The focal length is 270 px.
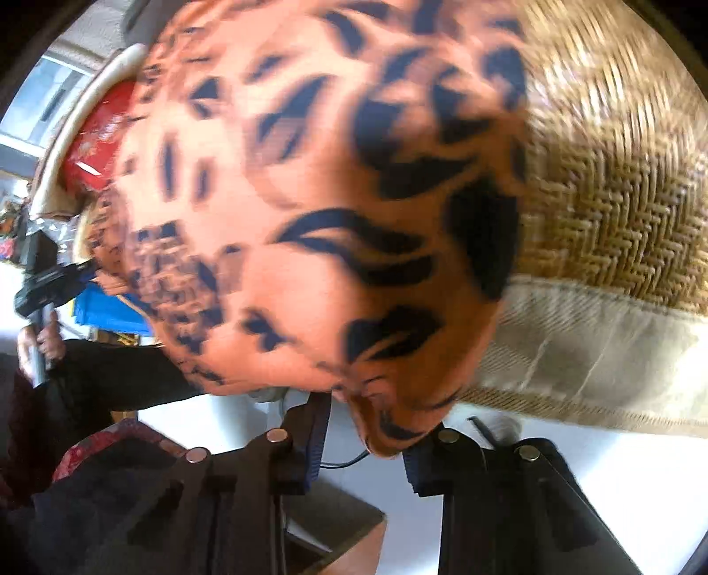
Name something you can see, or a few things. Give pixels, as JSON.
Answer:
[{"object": "red package", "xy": [98, 142]}]

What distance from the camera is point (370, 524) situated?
15.02 inches
